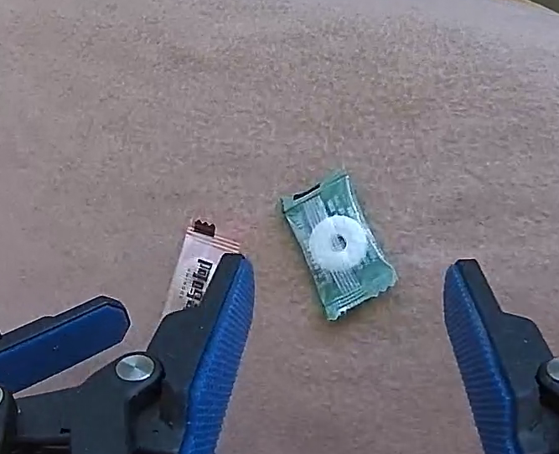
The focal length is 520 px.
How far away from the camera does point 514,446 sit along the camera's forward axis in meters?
0.070

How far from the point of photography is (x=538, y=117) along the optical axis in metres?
0.156

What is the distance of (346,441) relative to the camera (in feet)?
0.506

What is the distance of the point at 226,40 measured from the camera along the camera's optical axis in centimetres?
20.6

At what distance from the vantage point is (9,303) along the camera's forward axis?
21.1 cm

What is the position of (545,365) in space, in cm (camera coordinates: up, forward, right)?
(-2.6, 8.0, 4.5)

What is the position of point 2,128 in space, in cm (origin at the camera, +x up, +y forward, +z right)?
(4.5, 23.9, -14.6)

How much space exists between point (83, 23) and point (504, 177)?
0.213 m

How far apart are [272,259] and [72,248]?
90 millimetres

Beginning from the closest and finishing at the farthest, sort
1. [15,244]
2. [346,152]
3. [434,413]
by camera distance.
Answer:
[434,413], [346,152], [15,244]

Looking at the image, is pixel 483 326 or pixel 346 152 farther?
pixel 346 152

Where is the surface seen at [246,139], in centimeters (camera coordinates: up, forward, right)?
(3.3, 19.2, -1.2)

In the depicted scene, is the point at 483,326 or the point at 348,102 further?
the point at 348,102

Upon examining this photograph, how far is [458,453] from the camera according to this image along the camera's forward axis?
14.3cm

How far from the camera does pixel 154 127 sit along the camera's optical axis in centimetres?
20.6

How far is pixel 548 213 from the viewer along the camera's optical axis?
0.149 metres

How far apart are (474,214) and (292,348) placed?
0.073 m

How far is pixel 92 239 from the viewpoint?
0.203 metres

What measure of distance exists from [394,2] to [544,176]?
0.309 feet

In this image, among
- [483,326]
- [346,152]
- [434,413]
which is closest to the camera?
[483,326]

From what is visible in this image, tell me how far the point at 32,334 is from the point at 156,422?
0.090 meters

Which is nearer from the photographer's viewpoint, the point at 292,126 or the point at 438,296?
the point at 438,296

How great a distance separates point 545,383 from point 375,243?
90 mm
